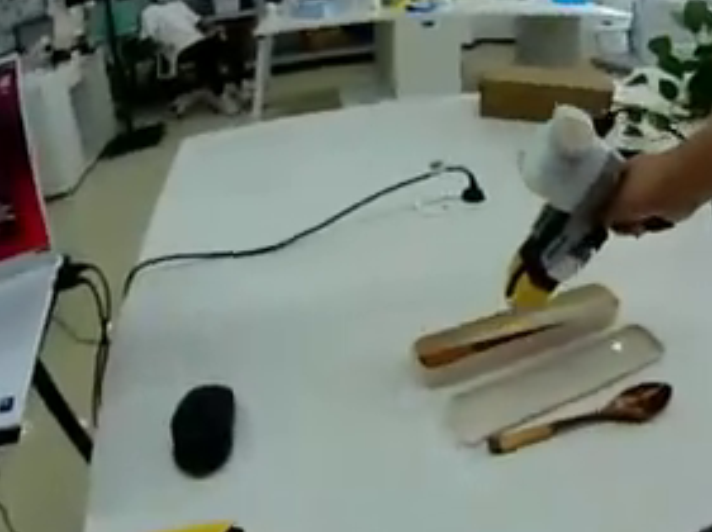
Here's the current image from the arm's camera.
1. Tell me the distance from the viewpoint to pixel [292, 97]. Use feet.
Approximately 13.8 feet.
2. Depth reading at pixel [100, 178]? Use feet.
Approximately 11.8 feet.
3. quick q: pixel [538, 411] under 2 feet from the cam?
Yes.
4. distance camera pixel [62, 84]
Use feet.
Approximately 10.9 feet.
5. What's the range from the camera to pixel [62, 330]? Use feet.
Approximately 7.3 feet.
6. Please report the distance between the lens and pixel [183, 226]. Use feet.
Approximately 2.9 feet.
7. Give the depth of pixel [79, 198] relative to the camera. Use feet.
Approximately 11.0 feet.
